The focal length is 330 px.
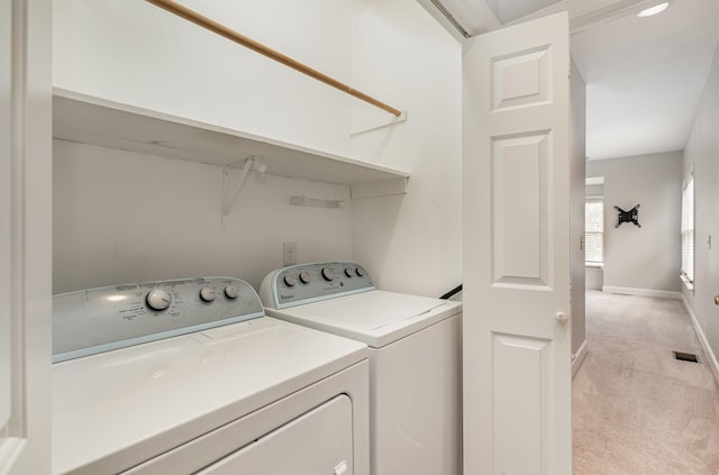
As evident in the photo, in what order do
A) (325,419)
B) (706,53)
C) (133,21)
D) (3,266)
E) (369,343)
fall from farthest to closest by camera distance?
(706,53), (133,21), (369,343), (325,419), (3,266)

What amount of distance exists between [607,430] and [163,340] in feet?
8.40

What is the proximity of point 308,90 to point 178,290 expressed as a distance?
4.33 feet

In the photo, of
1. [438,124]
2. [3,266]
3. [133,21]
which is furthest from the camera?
[438,124]

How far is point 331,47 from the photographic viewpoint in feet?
6.79

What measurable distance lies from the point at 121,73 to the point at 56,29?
0.20 metres

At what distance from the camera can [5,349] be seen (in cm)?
31

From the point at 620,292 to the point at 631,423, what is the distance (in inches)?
213

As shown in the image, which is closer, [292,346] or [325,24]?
[292,346]

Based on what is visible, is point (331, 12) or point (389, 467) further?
point (331, 12)

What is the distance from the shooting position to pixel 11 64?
324 mm

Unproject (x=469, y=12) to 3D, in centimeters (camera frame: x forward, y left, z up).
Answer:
(131, -43, 89)

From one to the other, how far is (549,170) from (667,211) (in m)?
6.65

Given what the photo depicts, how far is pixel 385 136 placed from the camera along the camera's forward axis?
200 cm

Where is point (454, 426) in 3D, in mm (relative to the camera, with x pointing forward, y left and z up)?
(1492, -427, -849)

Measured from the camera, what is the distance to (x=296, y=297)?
148 cm

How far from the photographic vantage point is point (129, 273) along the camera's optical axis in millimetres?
1234

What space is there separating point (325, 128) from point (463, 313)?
133cm

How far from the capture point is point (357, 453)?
931 millimetres

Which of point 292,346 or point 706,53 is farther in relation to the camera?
point 706,53

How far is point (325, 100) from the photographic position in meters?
2.01

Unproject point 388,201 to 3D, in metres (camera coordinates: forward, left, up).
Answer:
(1.96, -0.17, 0.21)

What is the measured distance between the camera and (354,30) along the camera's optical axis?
2.19 metres
